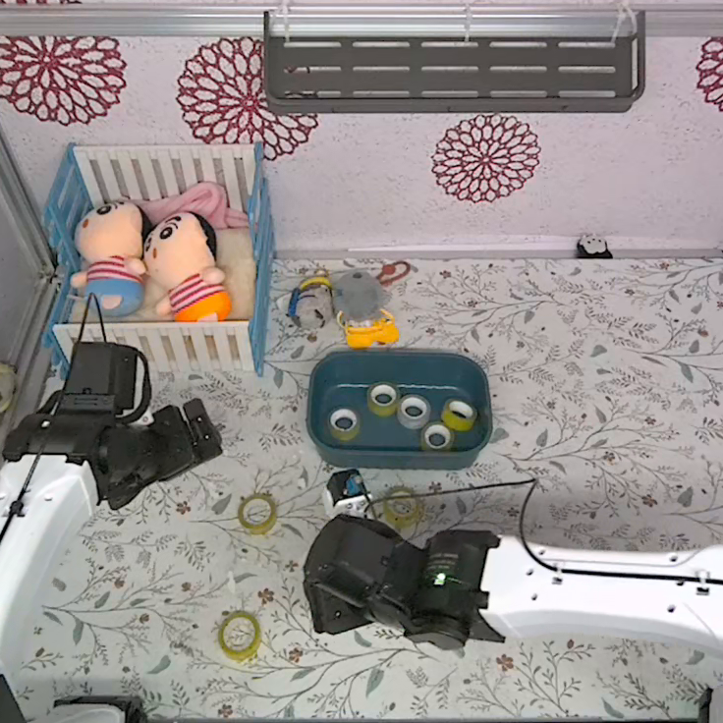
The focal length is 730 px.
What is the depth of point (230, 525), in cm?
93.7
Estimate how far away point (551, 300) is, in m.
1.184
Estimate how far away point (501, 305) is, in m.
1.184
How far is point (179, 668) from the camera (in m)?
0.828
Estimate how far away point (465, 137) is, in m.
1.123
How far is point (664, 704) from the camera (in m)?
0.802
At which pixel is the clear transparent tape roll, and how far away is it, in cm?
(415, 411), 103.5 cm
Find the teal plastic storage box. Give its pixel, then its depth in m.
(365, 410), 1.043 m
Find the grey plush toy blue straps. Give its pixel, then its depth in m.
(311, 302), 1.117 m
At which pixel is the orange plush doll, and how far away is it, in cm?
(181, 250), 104.7 cm
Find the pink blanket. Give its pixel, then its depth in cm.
(210, 199), 112.4 cm
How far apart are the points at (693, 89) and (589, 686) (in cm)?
81.9
